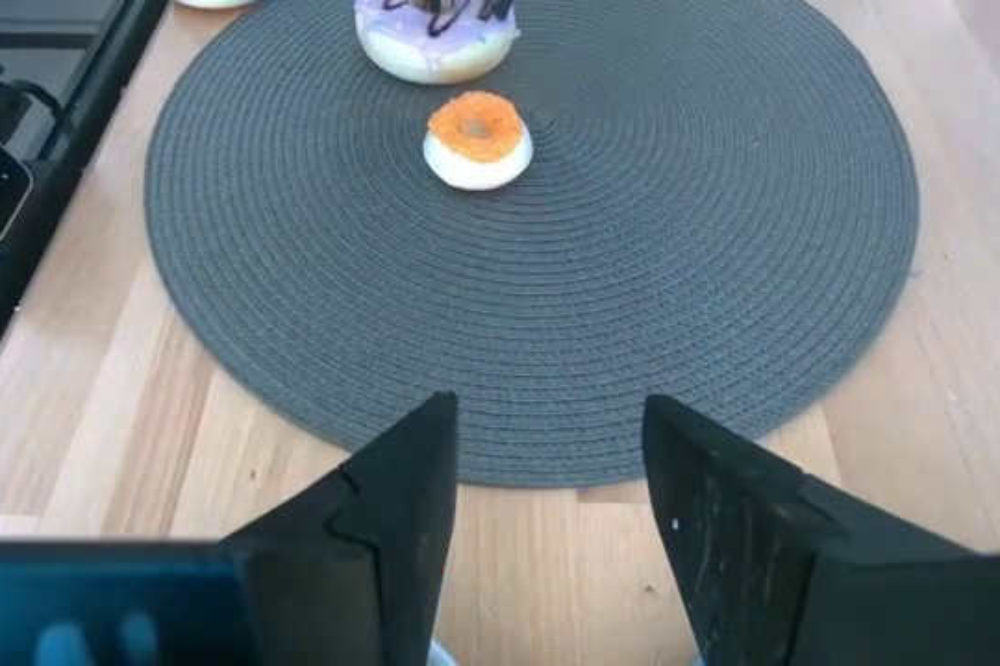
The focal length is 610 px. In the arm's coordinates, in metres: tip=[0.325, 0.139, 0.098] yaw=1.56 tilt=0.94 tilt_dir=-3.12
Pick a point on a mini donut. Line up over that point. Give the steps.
Mini donut: at (476, 147)
Where the gripper would land: (545, 565)
Error right in the image ≈ -0.024 m
Error up in the image ≈ 0.163 m
Image right, in the arm's axes = (cos(yaw), sin(yaw)) = (cos(1.56), sin(1.56)) = (0.011, 1.000)
Image up, in the arm's axes = (-sin(yaw), cos(yaw)) = (-1.000, 0.011)
Move = error right × image right + error up × image up = -0.024 × (0.011, 1.000) + 0.163 × (-1.000, 0.011) = (-0.163, -0.022) m
Target = tip + move = (0.325, 0.139) + (-0.163, -0.022) = (0.162, 0.117) m
Distance to move = √((-0.163)² + (-0.022)²) = 0.164 m
Already lined up (within 0.02 m)? 0.164 ≥ 0.02, so no
